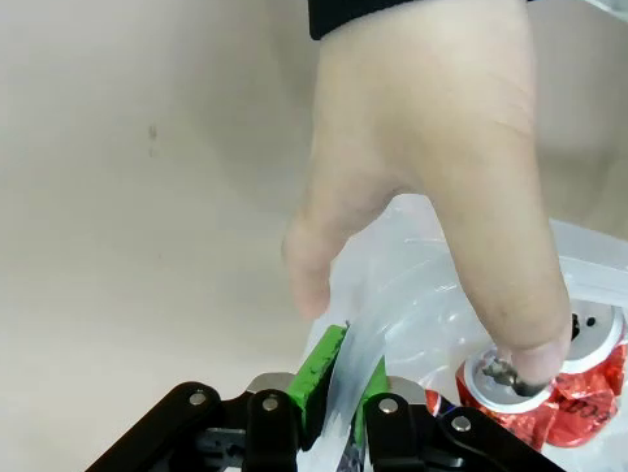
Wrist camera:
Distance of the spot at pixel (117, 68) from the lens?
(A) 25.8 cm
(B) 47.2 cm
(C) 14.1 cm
A
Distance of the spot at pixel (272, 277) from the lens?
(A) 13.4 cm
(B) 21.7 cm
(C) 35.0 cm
C
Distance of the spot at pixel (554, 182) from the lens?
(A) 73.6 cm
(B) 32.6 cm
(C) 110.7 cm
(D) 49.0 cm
B
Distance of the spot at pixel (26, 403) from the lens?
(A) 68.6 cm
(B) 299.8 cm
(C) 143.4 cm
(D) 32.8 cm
D
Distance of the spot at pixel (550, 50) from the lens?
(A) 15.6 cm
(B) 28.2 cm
B
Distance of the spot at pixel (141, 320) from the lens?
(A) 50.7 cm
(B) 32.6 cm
B
